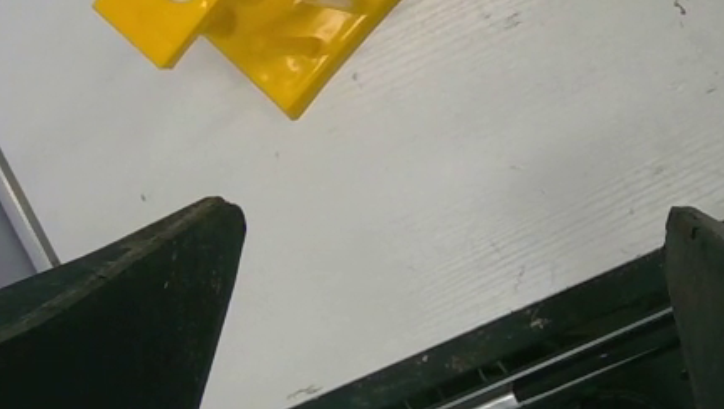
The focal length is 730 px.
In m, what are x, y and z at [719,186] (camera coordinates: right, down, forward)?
(0.181, -0.008, 0.345)

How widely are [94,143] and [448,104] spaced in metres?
0.198

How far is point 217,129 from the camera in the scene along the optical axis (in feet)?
1.325

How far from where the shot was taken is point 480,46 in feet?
1.181

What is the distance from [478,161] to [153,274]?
10.75 inches

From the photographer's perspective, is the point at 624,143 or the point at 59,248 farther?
the point at 59,248

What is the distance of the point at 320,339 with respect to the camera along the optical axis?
0.415 m

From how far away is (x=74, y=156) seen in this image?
1.404ft

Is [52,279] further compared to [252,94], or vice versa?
[252,94]

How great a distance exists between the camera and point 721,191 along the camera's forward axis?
1.134 feet

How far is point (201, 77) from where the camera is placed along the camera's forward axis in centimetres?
40.0

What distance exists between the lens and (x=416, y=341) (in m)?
0.402

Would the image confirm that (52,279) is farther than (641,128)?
No

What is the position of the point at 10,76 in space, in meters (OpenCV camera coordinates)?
(-0.191, -0.072, 0.427)

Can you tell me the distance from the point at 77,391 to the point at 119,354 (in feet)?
0.033

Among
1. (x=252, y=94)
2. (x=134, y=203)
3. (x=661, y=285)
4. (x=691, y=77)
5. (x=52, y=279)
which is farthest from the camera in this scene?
(x=134, y=203)

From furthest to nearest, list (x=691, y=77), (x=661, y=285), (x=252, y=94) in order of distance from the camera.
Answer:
1. (x=252, y=94)
2. (x=661, y=285)
3. (x=691, y=77)

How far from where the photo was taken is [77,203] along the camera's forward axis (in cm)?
43.3

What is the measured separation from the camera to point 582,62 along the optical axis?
0.349 m

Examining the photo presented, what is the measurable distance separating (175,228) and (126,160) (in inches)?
12.19

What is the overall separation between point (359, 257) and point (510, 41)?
14.0 cm

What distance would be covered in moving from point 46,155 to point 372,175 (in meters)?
0.186

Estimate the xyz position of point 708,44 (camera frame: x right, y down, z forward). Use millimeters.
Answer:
(171, -78, 332)
